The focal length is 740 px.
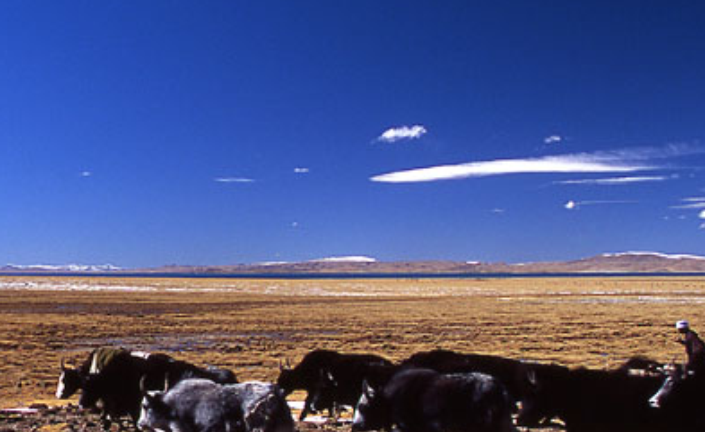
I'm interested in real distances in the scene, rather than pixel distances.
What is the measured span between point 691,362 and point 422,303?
171 ft

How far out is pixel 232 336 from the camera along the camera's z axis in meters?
33.6

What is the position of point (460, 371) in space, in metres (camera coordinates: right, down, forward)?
(1.70, 2.48, 11.59)

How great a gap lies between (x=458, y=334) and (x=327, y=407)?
21.2m

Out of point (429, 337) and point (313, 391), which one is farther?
point (429, 337)

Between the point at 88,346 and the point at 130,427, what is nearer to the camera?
the point at 130,427

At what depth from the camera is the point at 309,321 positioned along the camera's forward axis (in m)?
42.2

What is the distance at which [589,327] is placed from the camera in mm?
36709

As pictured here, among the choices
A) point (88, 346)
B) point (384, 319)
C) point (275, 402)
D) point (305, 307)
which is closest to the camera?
point (275, 402)

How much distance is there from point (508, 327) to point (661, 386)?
93.0ft

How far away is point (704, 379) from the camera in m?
9.33

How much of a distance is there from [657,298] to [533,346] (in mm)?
44487

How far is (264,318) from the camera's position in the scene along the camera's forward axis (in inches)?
1777

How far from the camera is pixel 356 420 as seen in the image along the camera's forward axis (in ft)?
36.3

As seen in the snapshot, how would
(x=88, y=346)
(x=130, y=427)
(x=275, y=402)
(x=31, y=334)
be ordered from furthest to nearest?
(x=31, y=334) > (x=88, y=346) > (x=130, y=427) > (x=275, y=402)

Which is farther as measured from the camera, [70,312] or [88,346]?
[70,312]

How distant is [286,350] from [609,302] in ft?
142

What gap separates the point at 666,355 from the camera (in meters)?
24.5

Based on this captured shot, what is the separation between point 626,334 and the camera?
32.5 m

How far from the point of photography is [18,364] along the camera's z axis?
2322 centimetres

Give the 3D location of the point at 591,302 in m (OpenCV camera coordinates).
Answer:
(20.61, 7.52, 63.23)

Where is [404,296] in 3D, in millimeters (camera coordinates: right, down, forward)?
(5425, 8465, 76269)

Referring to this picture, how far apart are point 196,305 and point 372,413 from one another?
51.6m
